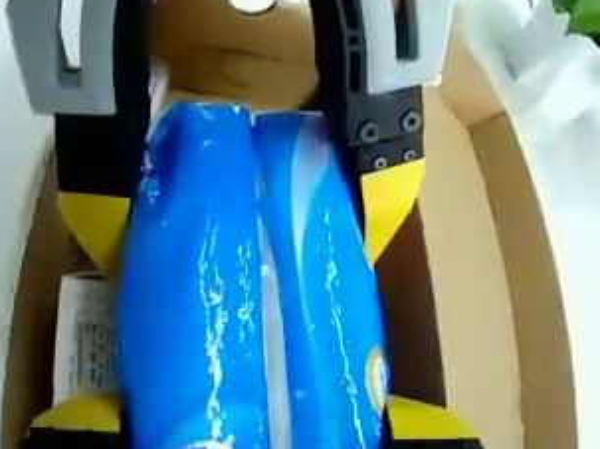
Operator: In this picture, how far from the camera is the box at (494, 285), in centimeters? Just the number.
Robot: 26.8
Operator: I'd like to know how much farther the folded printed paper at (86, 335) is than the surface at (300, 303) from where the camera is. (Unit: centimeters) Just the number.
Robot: 3.7
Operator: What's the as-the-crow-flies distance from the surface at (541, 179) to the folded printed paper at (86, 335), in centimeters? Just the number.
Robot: 44.3
